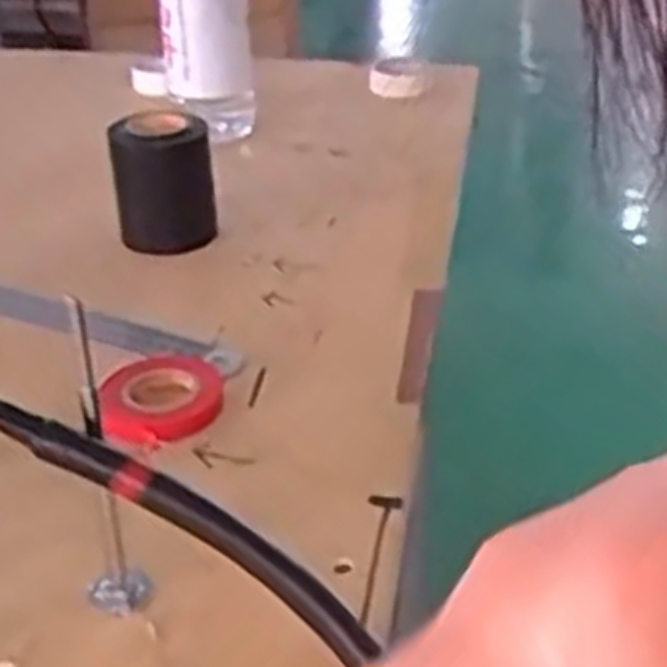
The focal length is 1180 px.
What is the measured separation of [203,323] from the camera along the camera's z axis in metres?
0.66

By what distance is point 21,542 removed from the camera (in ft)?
1.65

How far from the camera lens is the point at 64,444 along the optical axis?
42.3 cm

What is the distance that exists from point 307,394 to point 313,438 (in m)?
0.04

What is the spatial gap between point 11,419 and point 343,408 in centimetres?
20.0

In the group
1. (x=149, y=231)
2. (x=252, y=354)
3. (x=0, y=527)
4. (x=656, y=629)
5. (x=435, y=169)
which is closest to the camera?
(x=656, y=629)

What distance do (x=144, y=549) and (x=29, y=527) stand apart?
6.3 centimetres

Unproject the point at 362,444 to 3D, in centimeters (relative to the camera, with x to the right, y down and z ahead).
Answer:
(1.4, 5.2, 55.5)

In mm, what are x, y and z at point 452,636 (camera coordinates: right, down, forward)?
(18, 46, 179)

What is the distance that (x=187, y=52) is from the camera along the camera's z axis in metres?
0.86

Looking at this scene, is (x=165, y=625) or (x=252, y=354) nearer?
(x=165, y=625)

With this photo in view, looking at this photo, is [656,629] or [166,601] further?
[166,601]

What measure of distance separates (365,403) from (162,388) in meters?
0.10

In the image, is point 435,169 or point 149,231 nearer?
point 149,231

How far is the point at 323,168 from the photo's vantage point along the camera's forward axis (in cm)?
85.3

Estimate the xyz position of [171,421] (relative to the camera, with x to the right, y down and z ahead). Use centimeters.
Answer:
(-7.5, 4.1, 56.1)

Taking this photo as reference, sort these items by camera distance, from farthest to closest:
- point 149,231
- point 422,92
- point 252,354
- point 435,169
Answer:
1. point 422,92
2. point 435,169
3. point 149,231
4. point 252,354

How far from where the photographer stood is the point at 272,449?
55.2 cm

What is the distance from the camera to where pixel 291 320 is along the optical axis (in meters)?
0.65

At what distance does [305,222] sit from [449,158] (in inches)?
5.65

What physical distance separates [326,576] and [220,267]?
0.968 feet

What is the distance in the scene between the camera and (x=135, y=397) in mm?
589

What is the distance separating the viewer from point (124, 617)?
0.46 meters
